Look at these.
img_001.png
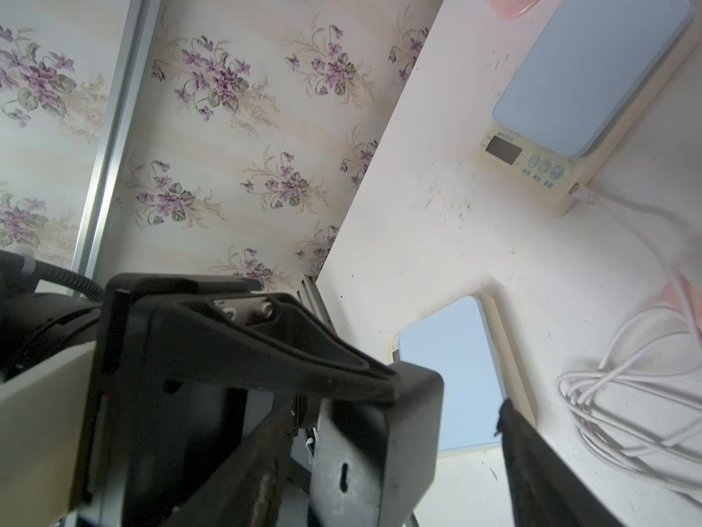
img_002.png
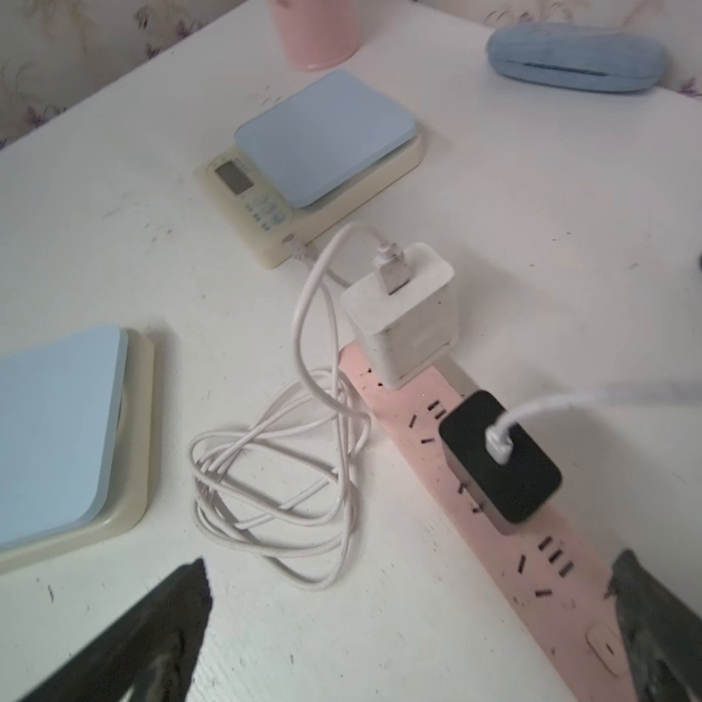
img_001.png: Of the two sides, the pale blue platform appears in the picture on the right.
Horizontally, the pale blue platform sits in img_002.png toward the left.
